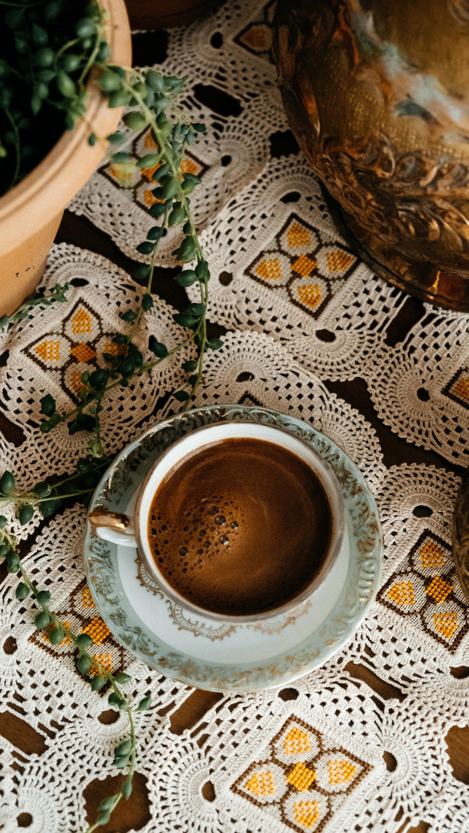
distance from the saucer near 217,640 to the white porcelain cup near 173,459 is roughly 3.0 in
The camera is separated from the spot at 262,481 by 15.2 in.
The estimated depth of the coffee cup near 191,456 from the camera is 15.2 in.
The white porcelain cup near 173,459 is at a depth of 14.9 in.
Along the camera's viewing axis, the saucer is 15.1 in out.
